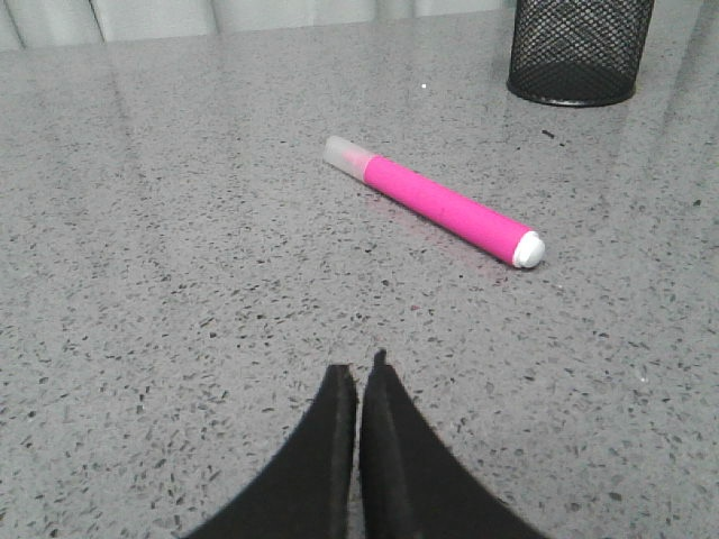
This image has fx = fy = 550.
Q1. how far away is the magenta pen @ column 433, row 201 from the camera in this shot
Use a full sentence.
A1. The camera is separated from the magenta pen @ column 433, row 201 by 24.0 cm.

Q2. width of the magenta pen @ column 433, row 201? Use a full sentence.
A2. The magenta pen @ column 433, row 201 is approximately 1.6 cm in width.

